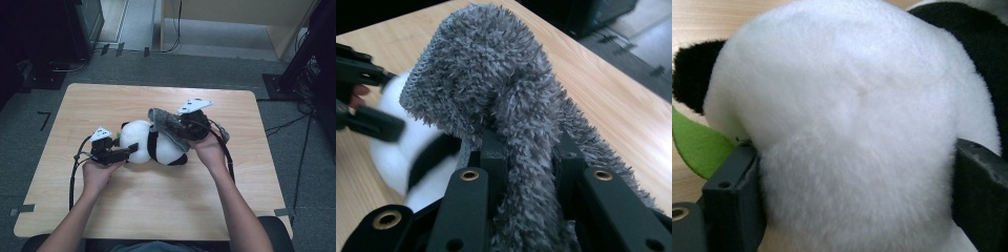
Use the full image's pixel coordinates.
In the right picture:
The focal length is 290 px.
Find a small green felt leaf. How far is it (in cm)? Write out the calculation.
Pixel: (697, 144)
Edge pixels: (682, 160), (703, 125)
Size in the image = √((703 − 682)² + (160 − 125)²) = 41 px
True size ≈ 1.5 cm
Depth = focal length × true size / size in the image = 290 × 1.5 / 41 = 10.6 cm
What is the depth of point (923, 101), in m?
0.09
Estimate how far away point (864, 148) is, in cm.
7.7
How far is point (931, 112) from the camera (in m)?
0.09
